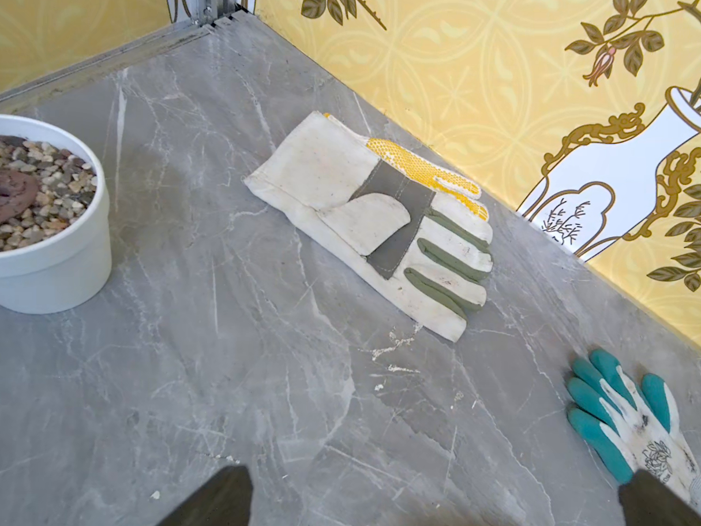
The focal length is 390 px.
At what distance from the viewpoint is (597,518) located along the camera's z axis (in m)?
0.307

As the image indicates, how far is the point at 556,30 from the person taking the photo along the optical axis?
0.360 meters

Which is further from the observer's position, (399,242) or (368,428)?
(399,242)

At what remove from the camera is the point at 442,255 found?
395mm

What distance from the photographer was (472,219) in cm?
41.7

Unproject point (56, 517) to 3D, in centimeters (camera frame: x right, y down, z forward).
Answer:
(-16.1, 13.4, 25.4)

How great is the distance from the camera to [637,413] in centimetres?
34.7

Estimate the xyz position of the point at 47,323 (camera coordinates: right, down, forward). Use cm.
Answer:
(-19.6, 3.8, 30.4)

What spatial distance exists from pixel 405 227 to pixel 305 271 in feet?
0.363

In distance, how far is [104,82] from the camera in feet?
1.373

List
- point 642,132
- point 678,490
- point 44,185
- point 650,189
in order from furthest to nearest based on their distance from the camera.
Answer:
point 650,189
point 642,132
point 678,490
point 44,185

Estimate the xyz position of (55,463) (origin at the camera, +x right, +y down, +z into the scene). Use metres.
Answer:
(-0.169, 0.111, 0.266)

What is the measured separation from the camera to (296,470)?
0.285m

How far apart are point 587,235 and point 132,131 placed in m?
0.522

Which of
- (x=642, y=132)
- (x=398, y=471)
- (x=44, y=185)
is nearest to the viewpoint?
(x=44, y=185)

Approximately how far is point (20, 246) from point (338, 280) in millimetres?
207

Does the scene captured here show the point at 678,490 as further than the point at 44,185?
Yes

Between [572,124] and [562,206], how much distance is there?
10.4 cm

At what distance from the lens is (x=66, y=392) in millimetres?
286

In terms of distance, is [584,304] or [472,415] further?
[584,304]

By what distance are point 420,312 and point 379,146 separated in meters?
0.194

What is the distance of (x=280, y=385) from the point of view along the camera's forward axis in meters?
0.313

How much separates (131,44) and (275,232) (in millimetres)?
299
